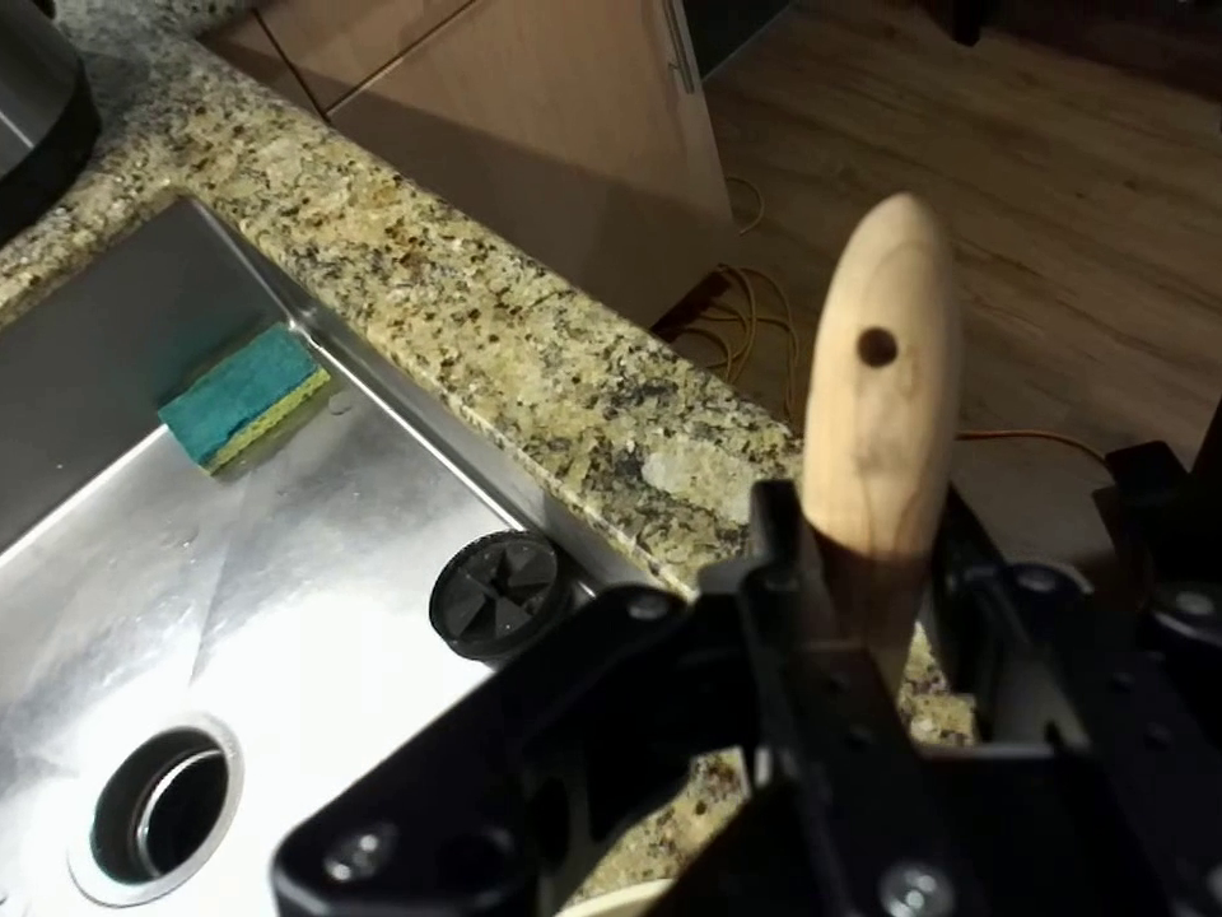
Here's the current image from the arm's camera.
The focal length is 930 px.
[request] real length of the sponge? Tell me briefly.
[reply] About 11.3 centimeters, I think.
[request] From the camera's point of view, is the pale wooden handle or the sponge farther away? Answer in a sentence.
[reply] The sponge sits farther back.
